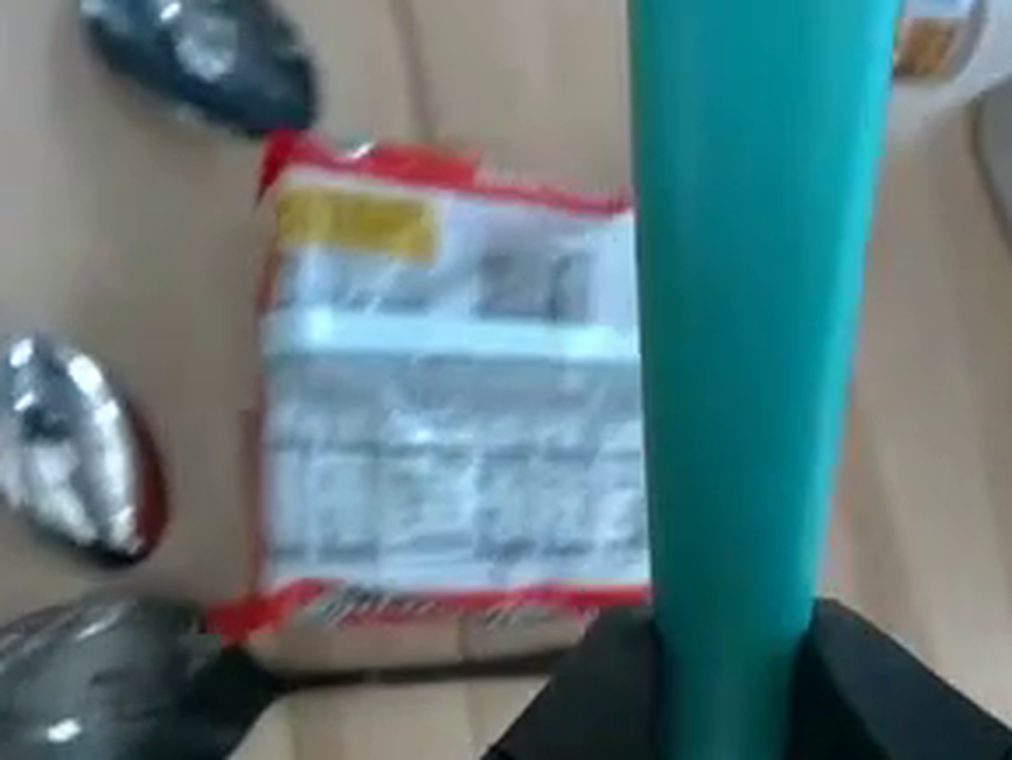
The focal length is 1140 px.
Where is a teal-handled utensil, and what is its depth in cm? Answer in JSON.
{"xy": [768, 267], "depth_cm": 6.8}
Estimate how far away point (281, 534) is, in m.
0.24
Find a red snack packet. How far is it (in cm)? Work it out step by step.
Pixel: (453, 376)
Opposite edges: (452, 598), (458, 157)
Apparent size = √((458 − 452)² + (598 − 157)²) = 441 px
Physical size ≈ 10.1 cm
Depth = focal length × physical size / apparent size = 1140 × 10.1 / 441 = 26.1 cm
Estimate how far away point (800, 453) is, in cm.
8.0
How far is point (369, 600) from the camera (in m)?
0.25
